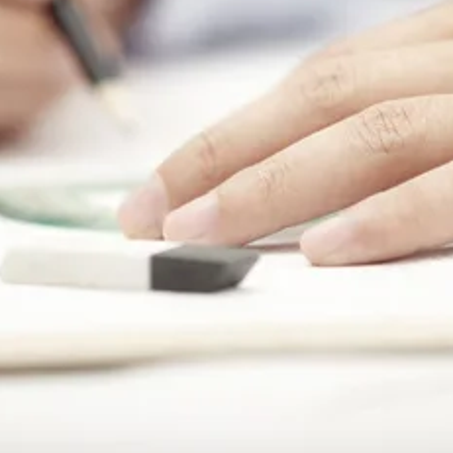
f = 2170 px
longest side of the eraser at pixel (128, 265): 50 mm
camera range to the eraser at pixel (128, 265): 432 mm
